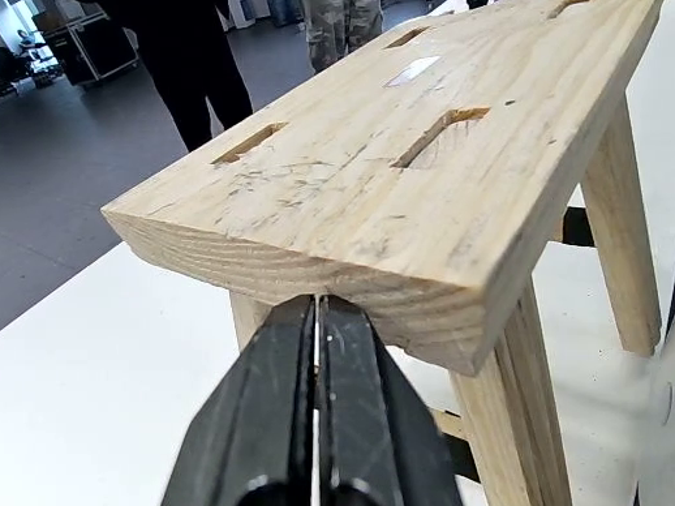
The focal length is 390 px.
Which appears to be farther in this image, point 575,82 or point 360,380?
point 575,82

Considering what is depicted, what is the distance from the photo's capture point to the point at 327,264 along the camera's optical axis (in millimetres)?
94

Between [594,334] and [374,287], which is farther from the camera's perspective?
[594,334]

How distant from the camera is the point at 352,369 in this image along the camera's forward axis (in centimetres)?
6.8

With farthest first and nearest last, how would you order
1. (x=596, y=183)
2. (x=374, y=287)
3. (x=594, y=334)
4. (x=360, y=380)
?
(x=594, y=334)
(x=596, y=183)
(x=374, y=287)
(x=360, y=380)

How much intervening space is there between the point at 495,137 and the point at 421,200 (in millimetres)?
36

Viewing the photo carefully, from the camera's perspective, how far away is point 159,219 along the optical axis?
0.137 meters

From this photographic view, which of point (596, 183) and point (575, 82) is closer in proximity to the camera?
point (575, 82)

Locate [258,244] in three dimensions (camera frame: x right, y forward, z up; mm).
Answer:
(-22, 107, 2)

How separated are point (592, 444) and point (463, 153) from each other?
0.251 metres

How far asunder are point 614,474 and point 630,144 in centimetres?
20.1

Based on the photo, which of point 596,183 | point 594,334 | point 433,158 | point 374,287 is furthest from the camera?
point 594,334

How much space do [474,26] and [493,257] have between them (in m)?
0.200

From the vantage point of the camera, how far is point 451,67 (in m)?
0.189

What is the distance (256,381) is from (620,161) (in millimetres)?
217

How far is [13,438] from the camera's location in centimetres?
37.3

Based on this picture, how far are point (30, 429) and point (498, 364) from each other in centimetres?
47.0

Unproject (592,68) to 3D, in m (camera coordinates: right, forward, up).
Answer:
(0.085, 0.141, 0.061)

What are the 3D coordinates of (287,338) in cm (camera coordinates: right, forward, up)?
(-1.0, 7.6, -1.7)

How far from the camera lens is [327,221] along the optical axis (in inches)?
4.24

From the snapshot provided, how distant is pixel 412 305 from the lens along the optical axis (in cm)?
8.5

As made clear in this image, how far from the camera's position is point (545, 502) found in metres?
0.131

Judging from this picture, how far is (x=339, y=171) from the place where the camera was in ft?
0.434
